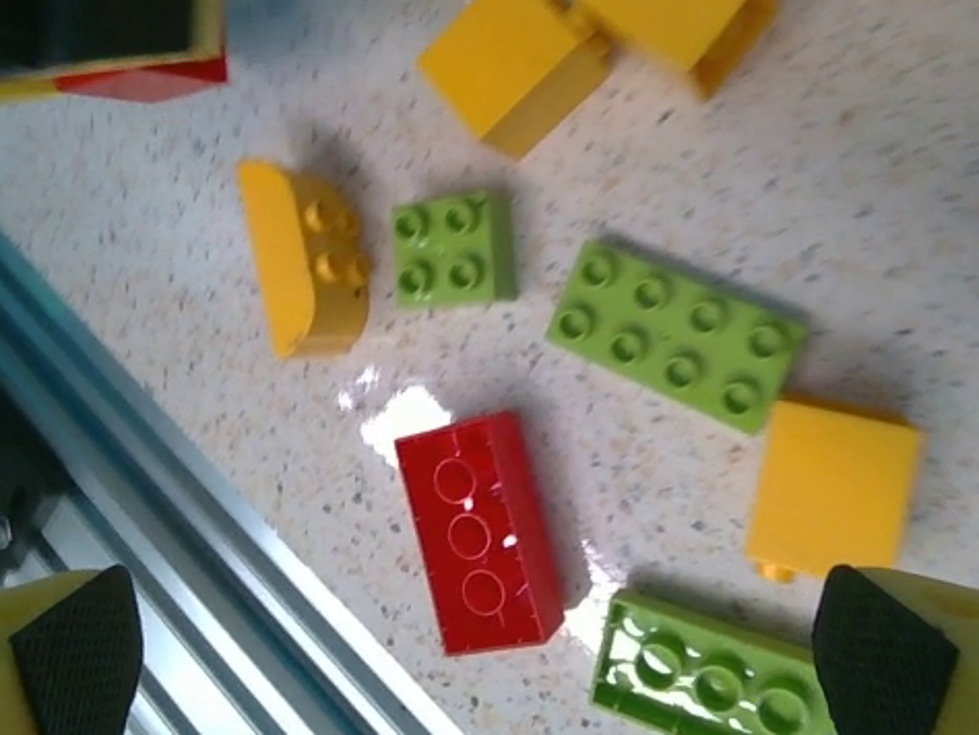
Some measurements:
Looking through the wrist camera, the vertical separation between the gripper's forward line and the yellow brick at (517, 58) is 3.7 centimetres up.
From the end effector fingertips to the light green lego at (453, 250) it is 15.1 centimetres.
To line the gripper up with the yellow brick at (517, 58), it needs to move 1.2 centimetres right.
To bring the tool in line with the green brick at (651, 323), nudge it right.
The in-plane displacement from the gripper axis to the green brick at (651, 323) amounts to 4.9 centimetres right and 2.8 centimetres down.
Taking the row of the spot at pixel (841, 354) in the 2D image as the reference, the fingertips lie below it.
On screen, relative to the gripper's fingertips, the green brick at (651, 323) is higher.
